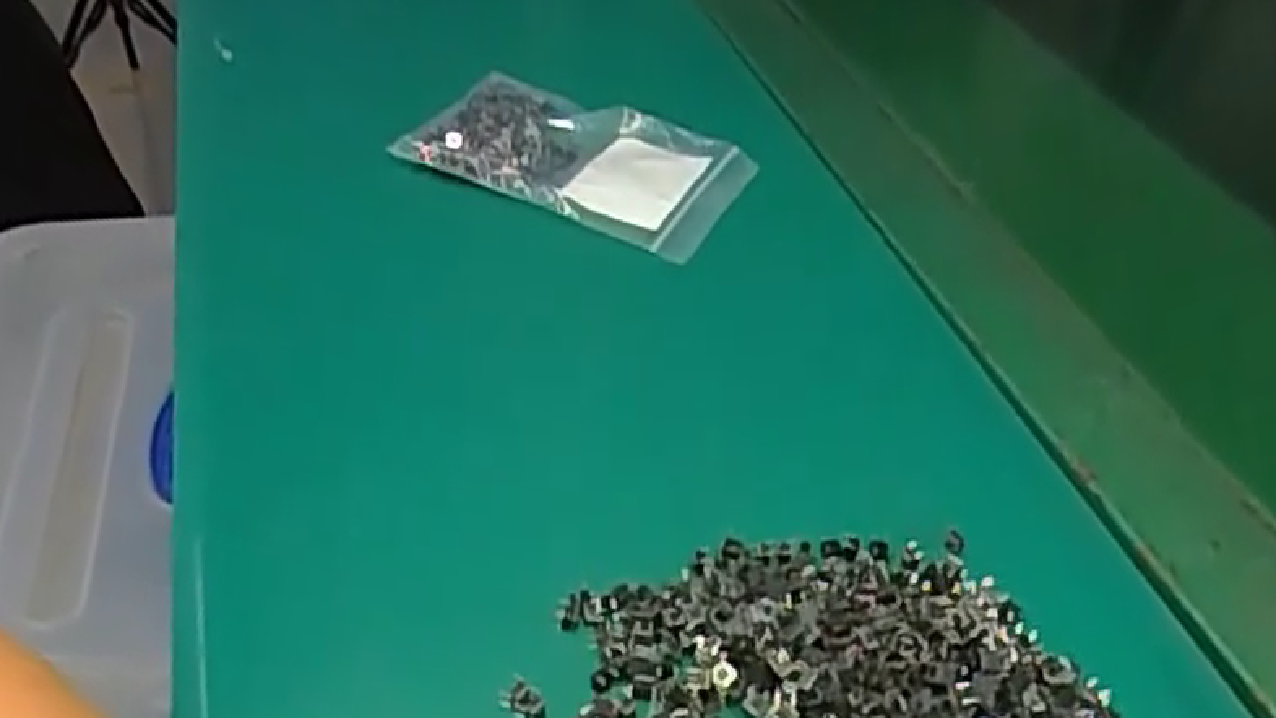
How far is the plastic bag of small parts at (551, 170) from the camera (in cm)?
58.9
